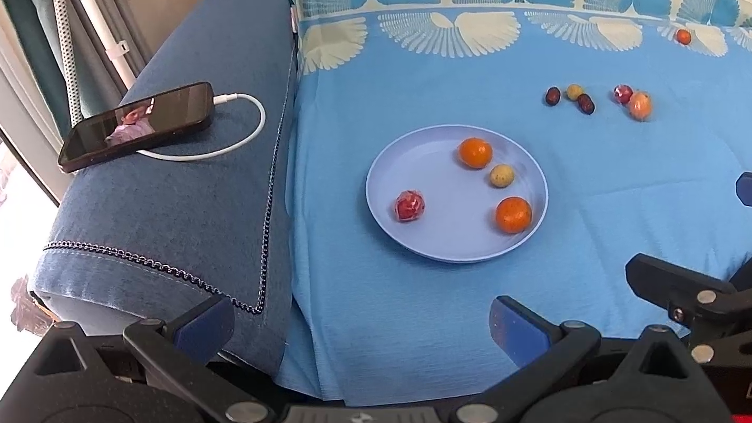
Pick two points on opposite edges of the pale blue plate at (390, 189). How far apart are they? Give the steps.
Actual span ≈ 20.1 cm
Edge pixels: (365, 194), (548, 194)
Span in the image = 548 - 365 = 183 px
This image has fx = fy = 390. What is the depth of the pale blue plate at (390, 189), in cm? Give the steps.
Distance = focal length * actual span / span in the image = 390 * 20.1 / 183 = 42.8 cm
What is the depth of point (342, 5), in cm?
68.0
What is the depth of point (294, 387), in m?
0.31
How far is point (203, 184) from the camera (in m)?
0.31
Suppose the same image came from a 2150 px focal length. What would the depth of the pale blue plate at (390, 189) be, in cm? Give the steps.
Distance = focal length * actual span / span in the image = 2150 * 20.1 / 183 = 236.1 cm
